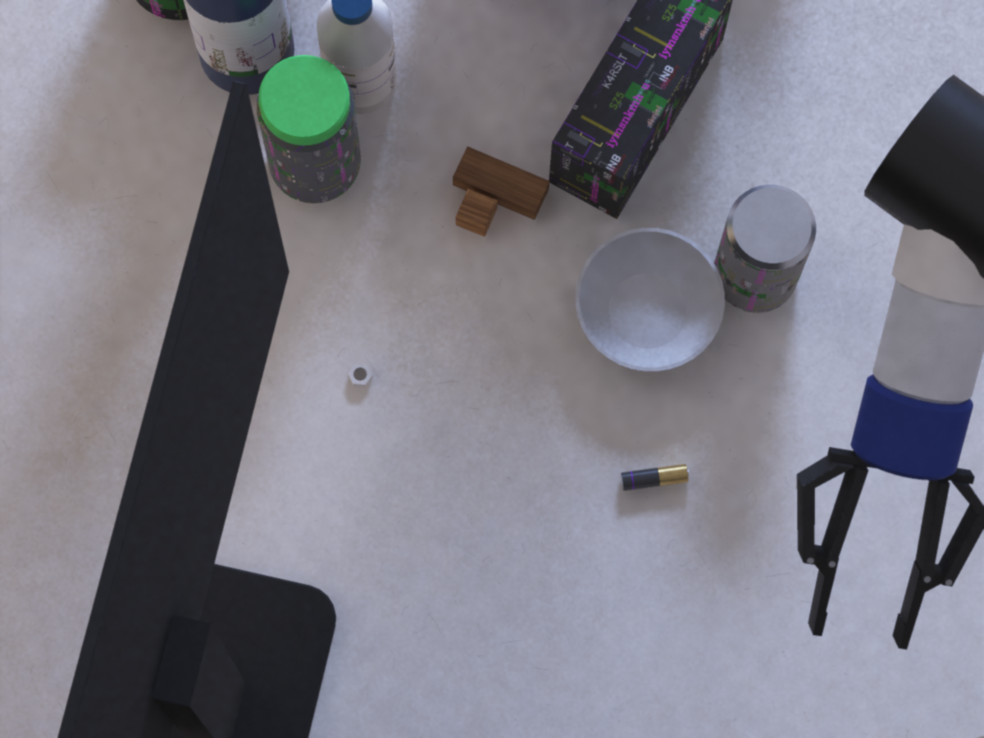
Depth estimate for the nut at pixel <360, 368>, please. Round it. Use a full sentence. In this image, the depth of the nut at pixel <360, 368> is roughly 7 ft.
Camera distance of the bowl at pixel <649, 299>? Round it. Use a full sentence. Along the camera's viewing axis, the bowl at pixel <649, 299> is 7 ft out.
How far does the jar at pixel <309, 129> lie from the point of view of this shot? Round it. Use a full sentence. From the look of it, the jar at pixel <309, 129> is 6 ft from the camera.
